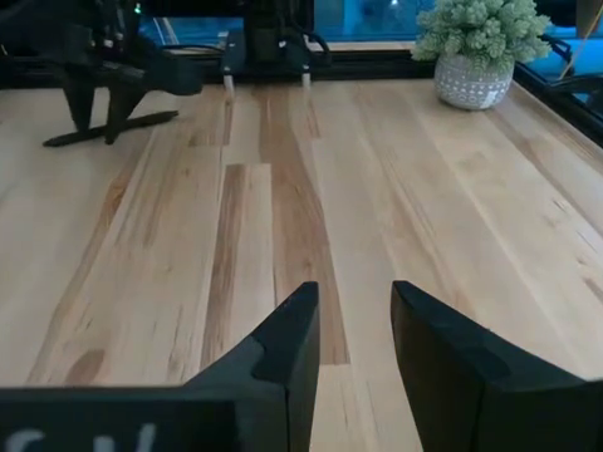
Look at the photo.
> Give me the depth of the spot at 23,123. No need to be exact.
48 centimeters
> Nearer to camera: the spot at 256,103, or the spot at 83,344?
the spot at 83,344
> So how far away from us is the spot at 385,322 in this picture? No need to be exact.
26 centimeters
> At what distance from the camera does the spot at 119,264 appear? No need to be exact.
30 centimeters
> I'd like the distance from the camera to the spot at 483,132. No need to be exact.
45 centimeters
